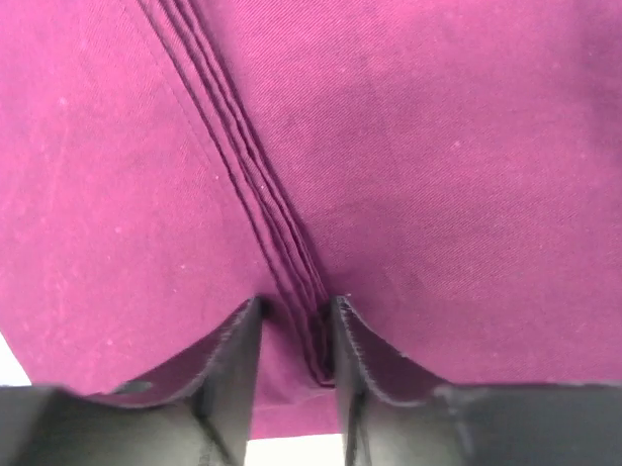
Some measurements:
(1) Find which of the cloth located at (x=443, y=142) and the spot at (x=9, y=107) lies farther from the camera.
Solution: The spot at (x=9, y=107)
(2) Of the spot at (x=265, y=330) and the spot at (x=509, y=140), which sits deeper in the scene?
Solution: The spot at (x=265, y=330)
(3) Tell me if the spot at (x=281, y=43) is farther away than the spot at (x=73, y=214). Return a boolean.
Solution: False
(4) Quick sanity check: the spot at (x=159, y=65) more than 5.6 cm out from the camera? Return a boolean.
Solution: True
